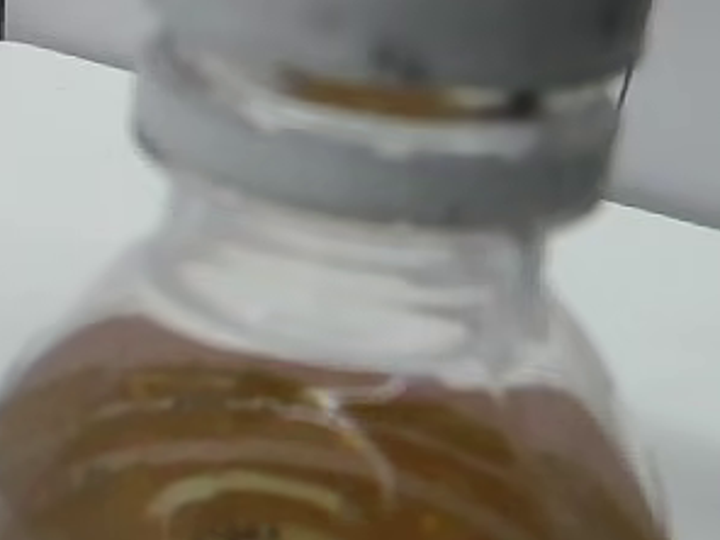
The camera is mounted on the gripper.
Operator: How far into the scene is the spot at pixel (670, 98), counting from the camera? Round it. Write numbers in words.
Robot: sixty-three centimetres
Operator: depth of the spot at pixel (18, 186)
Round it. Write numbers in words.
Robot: fifty-three centimetres
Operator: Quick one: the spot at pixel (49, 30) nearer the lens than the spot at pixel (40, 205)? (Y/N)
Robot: N
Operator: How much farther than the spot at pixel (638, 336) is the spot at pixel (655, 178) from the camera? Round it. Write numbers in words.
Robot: fifteen centimetres
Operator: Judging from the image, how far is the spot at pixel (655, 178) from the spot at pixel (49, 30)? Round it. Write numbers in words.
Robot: thirty-seven centimetres
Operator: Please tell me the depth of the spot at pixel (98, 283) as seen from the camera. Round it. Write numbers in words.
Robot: forty-five centimetres
